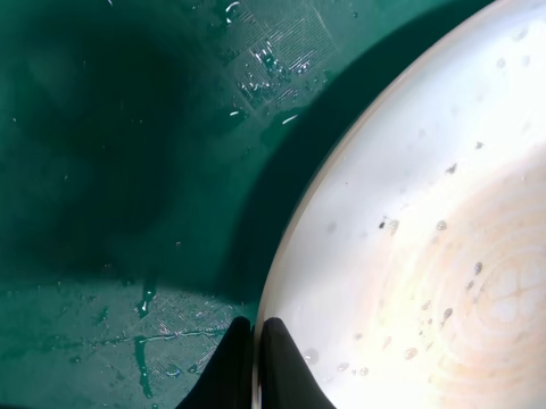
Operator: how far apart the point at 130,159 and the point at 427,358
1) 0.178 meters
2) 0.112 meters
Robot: 2
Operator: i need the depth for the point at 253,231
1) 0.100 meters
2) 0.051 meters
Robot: 1
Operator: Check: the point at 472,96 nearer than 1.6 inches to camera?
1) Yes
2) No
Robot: 2
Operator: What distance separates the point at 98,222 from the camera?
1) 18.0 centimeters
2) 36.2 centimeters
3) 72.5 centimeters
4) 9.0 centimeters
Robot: 4
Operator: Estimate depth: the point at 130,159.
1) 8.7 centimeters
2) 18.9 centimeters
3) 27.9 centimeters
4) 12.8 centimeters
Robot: 1
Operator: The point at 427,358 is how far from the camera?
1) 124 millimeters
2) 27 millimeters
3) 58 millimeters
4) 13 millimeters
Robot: 1
